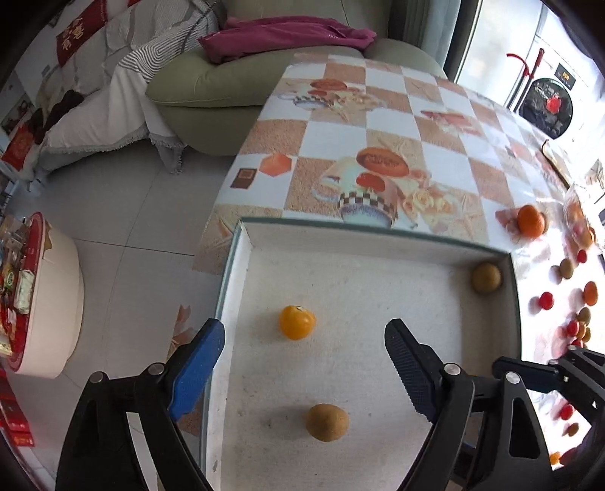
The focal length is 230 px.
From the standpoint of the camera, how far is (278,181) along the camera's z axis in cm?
19.8

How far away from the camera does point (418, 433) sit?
0.374 ft

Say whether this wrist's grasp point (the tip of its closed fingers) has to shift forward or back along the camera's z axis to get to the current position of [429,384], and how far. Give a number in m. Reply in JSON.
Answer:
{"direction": "back", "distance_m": 0.066}

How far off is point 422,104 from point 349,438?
15.80 inches

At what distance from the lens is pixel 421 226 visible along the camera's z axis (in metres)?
0.18

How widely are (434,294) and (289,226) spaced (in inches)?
4.60

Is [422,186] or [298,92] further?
[298,92]

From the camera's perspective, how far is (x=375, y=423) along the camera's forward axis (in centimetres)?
12.0

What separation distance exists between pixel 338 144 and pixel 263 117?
0.10 m

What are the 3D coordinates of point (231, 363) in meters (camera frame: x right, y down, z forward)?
(-0.049, 0.070, 0.138)

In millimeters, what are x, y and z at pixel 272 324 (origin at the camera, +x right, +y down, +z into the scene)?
(-21, 44, 149)

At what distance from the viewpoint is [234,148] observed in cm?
78.6

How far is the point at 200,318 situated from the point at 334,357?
0.323 feet

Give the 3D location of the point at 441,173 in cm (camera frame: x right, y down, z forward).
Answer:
(14.3, -8.9, 20.3)

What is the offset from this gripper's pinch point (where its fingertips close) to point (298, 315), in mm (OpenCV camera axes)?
(-3, -1, 4)

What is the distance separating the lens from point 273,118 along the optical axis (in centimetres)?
23.7

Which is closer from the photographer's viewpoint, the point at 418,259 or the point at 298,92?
the point at 418,259

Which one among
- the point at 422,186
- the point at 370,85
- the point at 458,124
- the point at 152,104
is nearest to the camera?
the point at 422,186

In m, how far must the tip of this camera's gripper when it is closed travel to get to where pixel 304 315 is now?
0.005

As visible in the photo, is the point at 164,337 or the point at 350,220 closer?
the point at 350,220

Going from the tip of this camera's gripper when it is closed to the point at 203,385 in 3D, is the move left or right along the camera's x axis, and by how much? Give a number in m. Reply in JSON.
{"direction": "left", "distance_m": 0.043}

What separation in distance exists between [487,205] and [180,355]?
287 mm

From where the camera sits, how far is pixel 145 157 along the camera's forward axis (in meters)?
1.02

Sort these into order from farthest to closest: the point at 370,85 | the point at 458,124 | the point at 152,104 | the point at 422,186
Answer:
the point at 152,104 → the point at 370,85 → the point at 458,124 → the point at 422,186

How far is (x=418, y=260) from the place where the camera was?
0.536ft

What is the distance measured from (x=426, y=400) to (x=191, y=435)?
0.16 m

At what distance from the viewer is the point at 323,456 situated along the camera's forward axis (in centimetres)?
11.2
